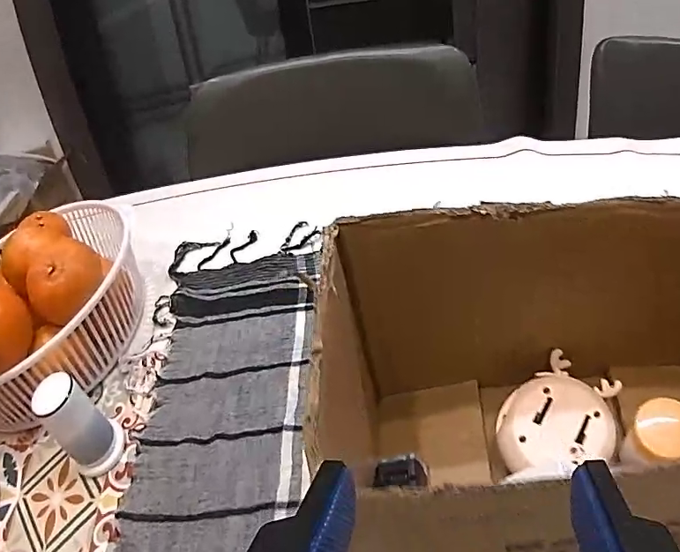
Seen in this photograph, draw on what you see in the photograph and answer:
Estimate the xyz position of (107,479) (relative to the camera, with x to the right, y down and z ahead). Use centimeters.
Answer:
(-18.1, 14.2, 35.9)

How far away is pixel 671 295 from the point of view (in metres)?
0.278

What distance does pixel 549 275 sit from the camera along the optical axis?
0.909ft

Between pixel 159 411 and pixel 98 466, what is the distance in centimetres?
6.6

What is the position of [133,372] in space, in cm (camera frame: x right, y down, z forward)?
(-17.6, 7.5, 42.9)

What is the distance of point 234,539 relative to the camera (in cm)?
30.5

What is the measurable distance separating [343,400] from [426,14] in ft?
10.763

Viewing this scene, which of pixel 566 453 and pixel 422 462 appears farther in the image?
pixel 422 462

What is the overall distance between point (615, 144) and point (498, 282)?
418 mm

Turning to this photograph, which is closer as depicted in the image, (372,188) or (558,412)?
(558,412)

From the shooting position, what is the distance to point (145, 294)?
517 mm

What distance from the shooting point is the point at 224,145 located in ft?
2.206

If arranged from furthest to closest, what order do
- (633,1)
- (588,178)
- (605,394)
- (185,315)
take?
(633,1) → (588,178) → (185,315) → (605,394)

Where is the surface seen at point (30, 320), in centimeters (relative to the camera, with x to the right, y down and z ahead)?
(-25.2, 2.7, 38.5)

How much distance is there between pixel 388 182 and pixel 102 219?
307 millimetres

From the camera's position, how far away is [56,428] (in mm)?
333

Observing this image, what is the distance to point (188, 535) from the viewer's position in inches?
12.29

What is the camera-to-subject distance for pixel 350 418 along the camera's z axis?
245 millimetres

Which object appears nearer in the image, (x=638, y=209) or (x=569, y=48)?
(x=638, y=209)

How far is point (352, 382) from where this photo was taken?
0.263 meters

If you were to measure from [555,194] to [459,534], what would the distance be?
1.387 feet

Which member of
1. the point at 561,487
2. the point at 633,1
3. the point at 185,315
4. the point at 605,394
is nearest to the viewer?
the point at 561,487

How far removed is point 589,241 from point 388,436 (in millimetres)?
171
